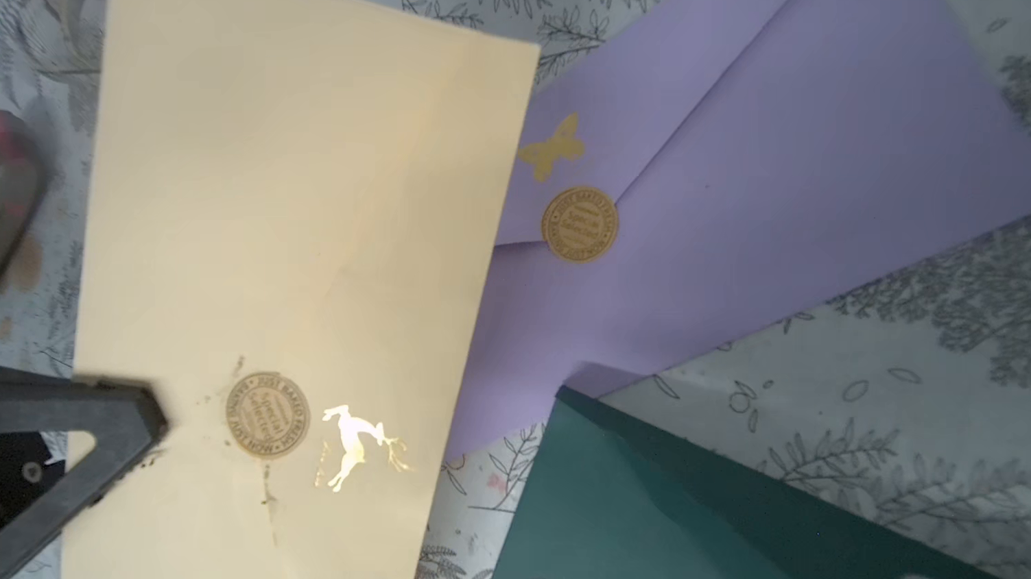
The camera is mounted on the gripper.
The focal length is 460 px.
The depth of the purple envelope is 14 cm.
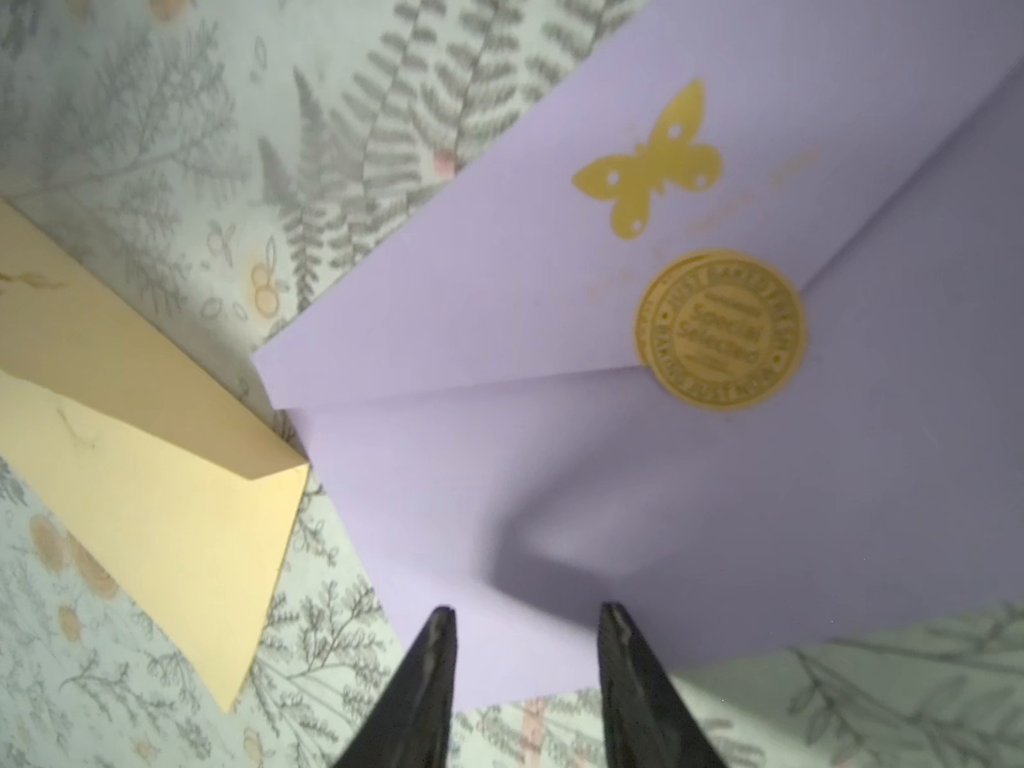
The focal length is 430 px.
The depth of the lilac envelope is 7 cm.
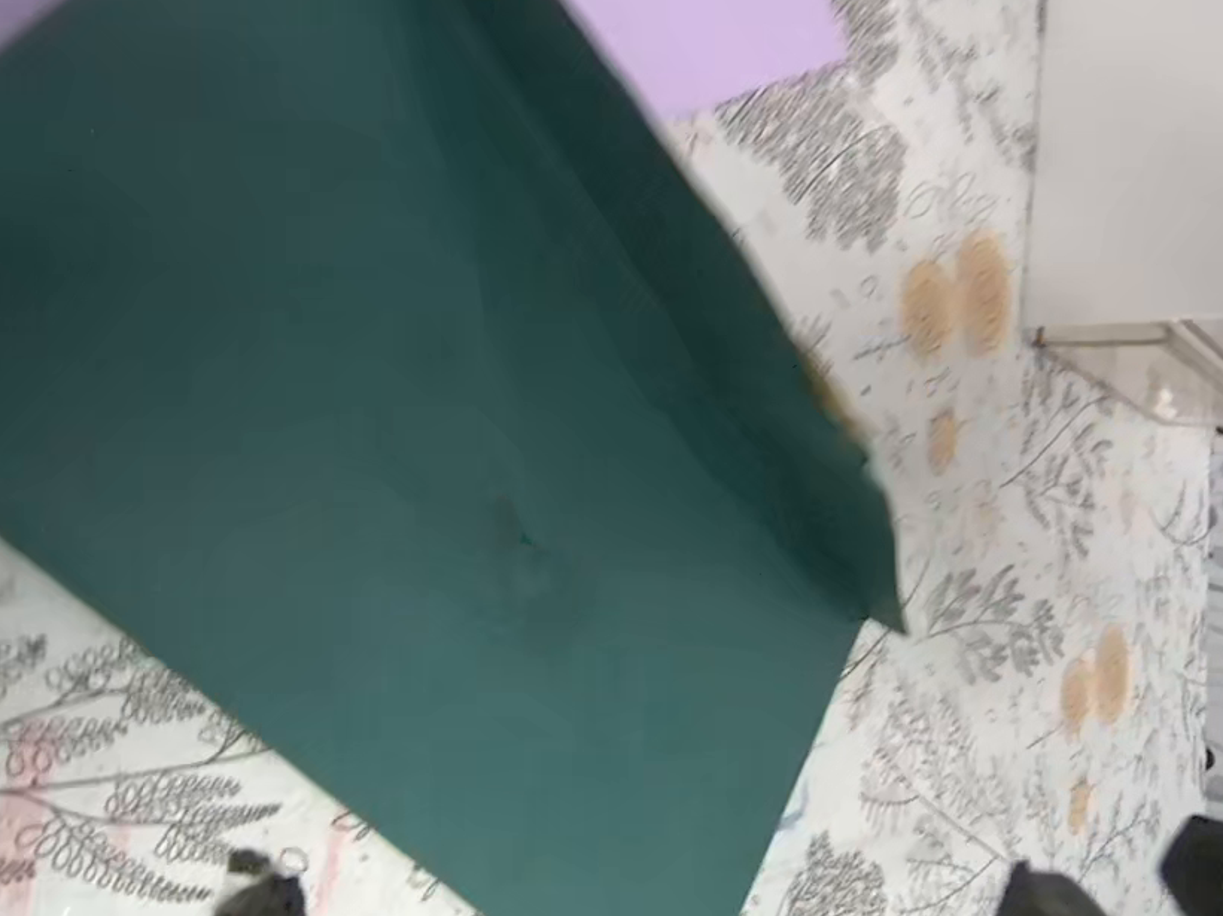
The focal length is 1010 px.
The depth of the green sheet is 16 cm.
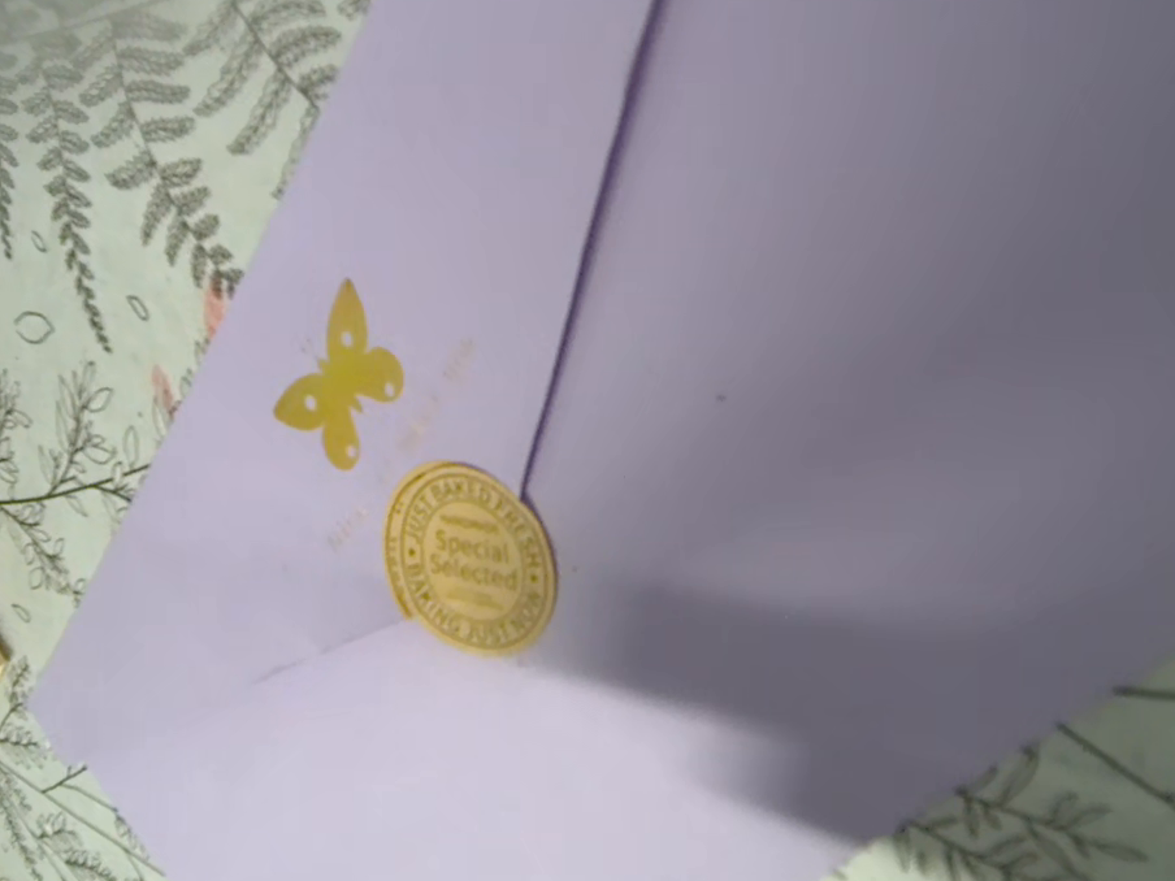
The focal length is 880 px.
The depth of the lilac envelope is 8 cm.
